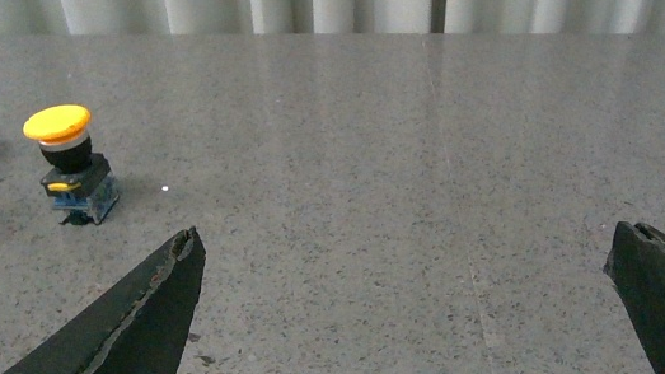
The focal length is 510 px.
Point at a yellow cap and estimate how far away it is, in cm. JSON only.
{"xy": [61, 122], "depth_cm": 31.4}
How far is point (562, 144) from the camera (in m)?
0.427
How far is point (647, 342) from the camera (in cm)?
9.0
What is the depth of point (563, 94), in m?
0.508
